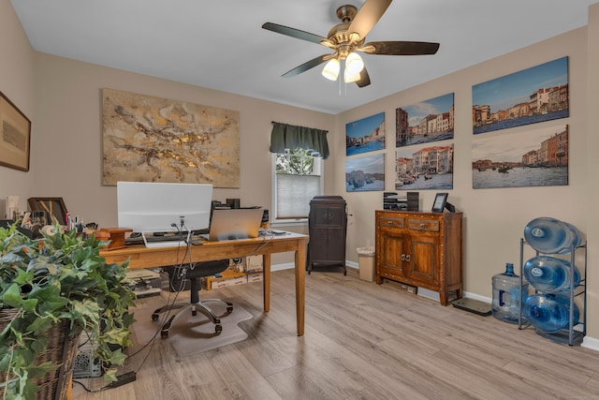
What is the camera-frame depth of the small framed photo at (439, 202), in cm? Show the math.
Edge pixels: (442, 192), (437, 212)
Actual span across the line of sight ≈ 23.6 cm
Span in pixels = √((442 - 437)² + (212 - 192)²) = 21 px
Focal length ≈ 300 px
Distance = focal length × actual span / span in pixels = 300 × 23.6 / 21 = 337.1 cm
